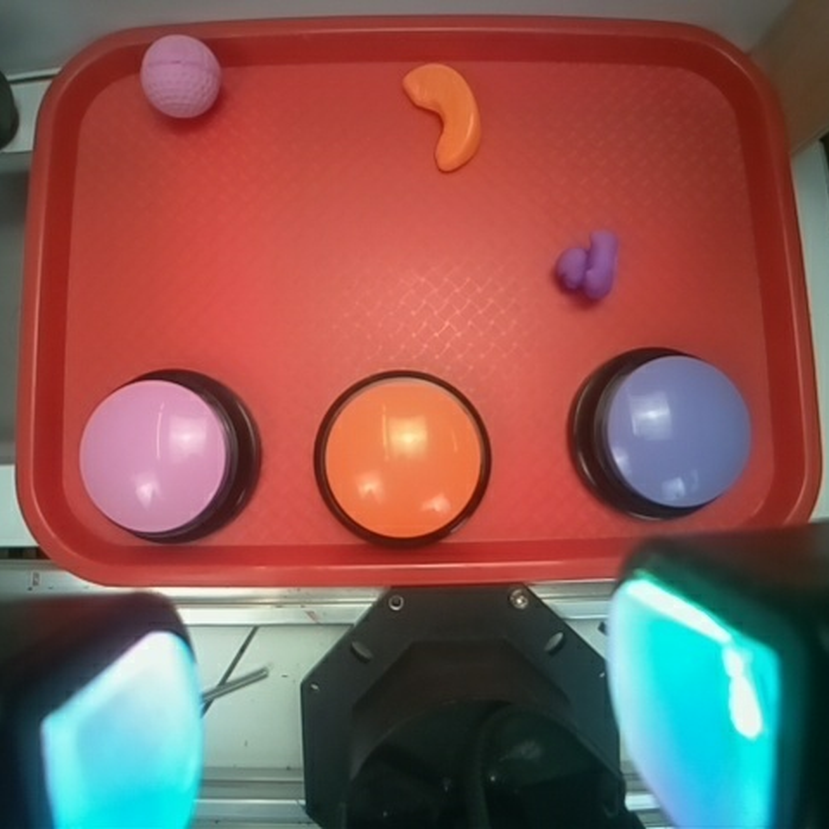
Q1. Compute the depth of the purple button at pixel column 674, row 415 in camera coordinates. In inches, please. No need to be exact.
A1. Maybe 10in.

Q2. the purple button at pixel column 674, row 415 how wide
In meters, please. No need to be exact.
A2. 0.07m

